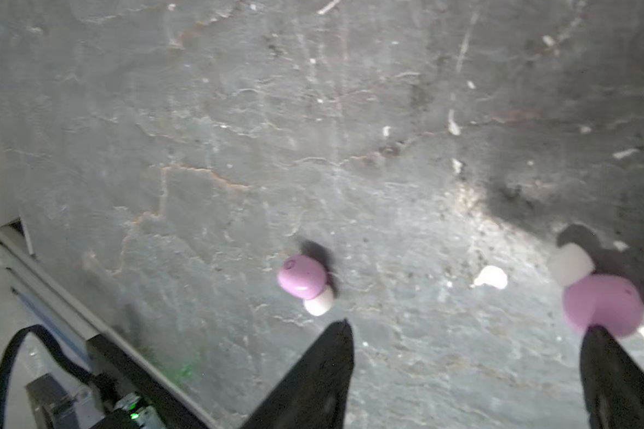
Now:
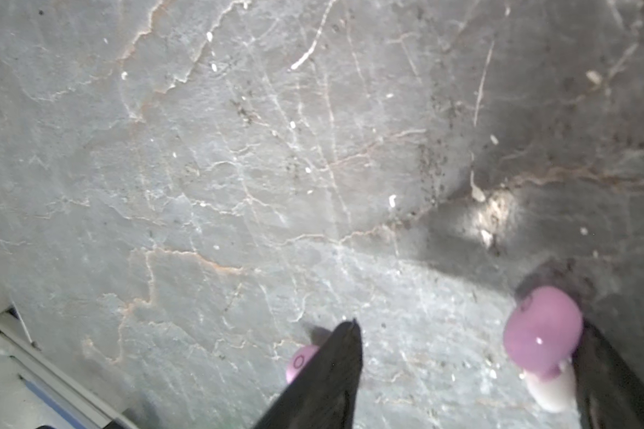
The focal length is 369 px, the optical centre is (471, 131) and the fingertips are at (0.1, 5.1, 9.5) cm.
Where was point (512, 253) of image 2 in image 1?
[475, 180]
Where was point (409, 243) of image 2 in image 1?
[395, 168]
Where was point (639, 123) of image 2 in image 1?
[577, 79]
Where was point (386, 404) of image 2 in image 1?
[358, 312]
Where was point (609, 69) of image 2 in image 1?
[559, 35]
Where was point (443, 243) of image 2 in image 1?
[422, 169]
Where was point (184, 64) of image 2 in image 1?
[227, 2]
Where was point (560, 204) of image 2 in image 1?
[515, 140]
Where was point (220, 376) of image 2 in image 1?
[213, 287]
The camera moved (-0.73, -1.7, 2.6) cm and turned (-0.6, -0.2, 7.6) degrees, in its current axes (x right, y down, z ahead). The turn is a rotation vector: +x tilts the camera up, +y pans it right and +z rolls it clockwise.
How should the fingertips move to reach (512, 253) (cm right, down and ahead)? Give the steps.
Match in image 1: (475, 180)
Lens distortion: small
Without the rotation = (475, 180) rotated by (0.6, 0.2, -7.6) degrees = (482, 175)
Parallax in y = 175 − 253 = -78 px
Pixels from centre = 175 − 131 = 44 px
Depth = (focal length × move down − pixels from centre × move ahead) / parallax = (369 × (-1.7) − 44 × 2.6) / (-78) = (-627.3 − 114.4) / (-78) = -741.7 / (-78) = 9.5 cm
Right of the camera = (x − centre x) × depth / focal length = (512 − 471) × 9.5 / 369 = 1.1 cm
Down from the camera = (y − centre y) × depth / focal length = (253 − 131) × 9.5 / 369 = 3.1 cm
From the fingertips = (right, down, depth) − fingertips = (1.1, 3.1, 9.5) − (0.1, 5.1, 9.5) = (1.0, -2.0, 0.0) cm
Is that point where the fingertips would close? no
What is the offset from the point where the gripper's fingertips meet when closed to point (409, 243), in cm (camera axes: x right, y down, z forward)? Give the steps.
Match in image 1: (395, 168)
Lens distortion: small
Without the rotation = (395, 168) rotated by (0.6, 0.2, -7.6) degrees = (402, 174)
Parallax in y = 174 − 243 = -69 px
Pixels from centre = 174 − 131 = 43 px
Depth = (focal length × move down − pixels from centre × move ahead) / parallax = (369 × (-1.7) − 43 × 2.6) / (-69) = (-627.3 − 111.8) / (-69) = -739.1 / (-69) = 10.7 cm
Right of the camera ≈ -1.8 cm
Down from the camera ≈ 3.0 cm
From the fingertips = (right, down, depth) − fingertips = (-1.8, 3.0, 10.7) − (0.1, 5.1, 9.5) = (-1.9, -2.1, 1.2) cm
Is that point where the fingertips would close? no
